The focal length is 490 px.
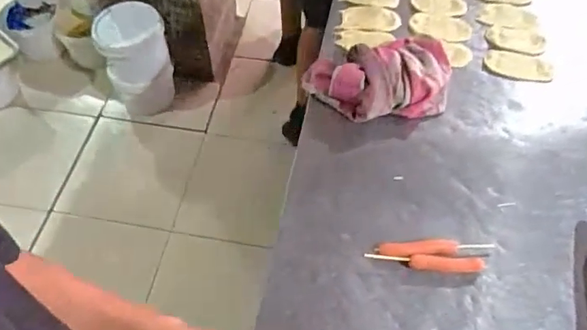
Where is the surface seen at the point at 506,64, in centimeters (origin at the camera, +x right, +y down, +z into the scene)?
(34.9, -16.4, 80.1)

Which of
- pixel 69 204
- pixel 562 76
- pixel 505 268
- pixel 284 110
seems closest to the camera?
pixel 505 268

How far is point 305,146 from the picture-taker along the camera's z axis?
692mm

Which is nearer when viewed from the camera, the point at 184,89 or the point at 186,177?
the point at 186,177

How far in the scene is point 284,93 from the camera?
1.84 m

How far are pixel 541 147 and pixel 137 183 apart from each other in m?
1.35

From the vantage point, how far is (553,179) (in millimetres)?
667

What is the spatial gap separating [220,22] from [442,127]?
1482 millimetres

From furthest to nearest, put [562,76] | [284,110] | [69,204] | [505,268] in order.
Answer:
[284,110]
[69,204]
[562,76]
[505,268]

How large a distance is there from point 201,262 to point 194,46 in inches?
32.28

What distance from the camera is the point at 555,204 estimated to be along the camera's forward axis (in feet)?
2.12

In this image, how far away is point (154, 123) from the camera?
1833 mm

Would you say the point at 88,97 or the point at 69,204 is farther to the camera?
the point at 88,97

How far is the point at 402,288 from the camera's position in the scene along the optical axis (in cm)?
57.8

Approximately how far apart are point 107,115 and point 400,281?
1.55 meters

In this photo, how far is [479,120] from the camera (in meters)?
0.73

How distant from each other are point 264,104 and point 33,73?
1.02 metres

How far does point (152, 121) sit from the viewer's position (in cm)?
183.3

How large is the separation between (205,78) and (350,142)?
1.33m

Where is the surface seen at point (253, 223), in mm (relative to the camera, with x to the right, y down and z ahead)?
(-129, 189, 1591)

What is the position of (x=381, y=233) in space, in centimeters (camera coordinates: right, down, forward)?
(11.2, 8.7, 62.5)

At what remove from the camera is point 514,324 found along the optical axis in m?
0.56

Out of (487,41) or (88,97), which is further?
(88,97)
